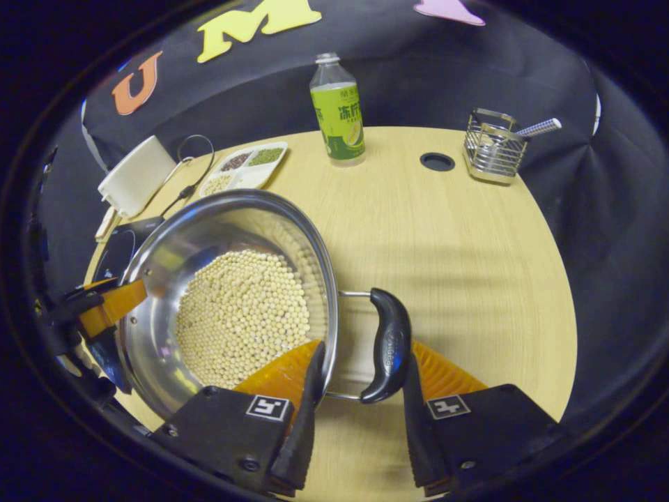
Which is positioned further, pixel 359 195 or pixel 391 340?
pixel 359 195

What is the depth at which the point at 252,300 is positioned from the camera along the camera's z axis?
0.211m

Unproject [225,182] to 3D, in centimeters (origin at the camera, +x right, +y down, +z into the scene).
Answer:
(-20.0, -14.1, 35.5)

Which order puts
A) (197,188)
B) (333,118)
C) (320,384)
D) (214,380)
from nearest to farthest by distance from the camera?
(320,384) → (214,380) → (333,118) → (197,188)

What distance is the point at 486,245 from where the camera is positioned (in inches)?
8.26

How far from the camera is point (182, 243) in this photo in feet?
0.749

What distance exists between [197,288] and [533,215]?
455 millimetres

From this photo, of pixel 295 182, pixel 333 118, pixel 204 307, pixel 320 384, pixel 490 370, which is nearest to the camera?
pixel 320 384

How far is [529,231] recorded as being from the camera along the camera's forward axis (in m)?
0.204

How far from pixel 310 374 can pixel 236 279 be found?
165mm

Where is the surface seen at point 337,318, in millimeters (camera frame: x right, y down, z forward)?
(1, 44, 122)

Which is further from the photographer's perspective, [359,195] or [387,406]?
[359,195]

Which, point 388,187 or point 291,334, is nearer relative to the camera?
point 291,334

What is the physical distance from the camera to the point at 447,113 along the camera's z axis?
0.405 m

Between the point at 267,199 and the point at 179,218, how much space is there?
12.5cm

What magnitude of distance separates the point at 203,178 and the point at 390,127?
1.395 ft

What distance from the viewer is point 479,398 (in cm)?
5.4

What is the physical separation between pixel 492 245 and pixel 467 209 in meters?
0.066

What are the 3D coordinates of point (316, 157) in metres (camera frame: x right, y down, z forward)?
(-0.036, -0.190, 0.369)

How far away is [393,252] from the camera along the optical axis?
9.10 inches

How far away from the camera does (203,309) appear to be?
21.5 cm

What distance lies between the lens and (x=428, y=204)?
0.260m

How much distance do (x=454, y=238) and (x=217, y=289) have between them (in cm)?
27.4
